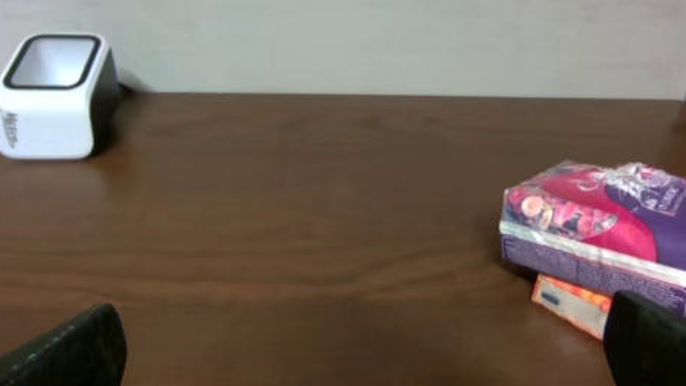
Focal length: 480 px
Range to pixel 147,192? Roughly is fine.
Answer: Roughly 16 in.
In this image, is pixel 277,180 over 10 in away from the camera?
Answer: yes
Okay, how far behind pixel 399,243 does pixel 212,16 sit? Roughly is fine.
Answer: It's 6 in farther away.
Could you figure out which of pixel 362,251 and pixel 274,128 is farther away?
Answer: Pixel 274,128 is the farther one.
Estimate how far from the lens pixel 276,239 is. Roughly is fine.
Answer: Around 15 in.
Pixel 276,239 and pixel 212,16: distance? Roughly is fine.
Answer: approx 11 in
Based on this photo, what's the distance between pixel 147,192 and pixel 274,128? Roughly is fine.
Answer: About 6 in, straight-line.
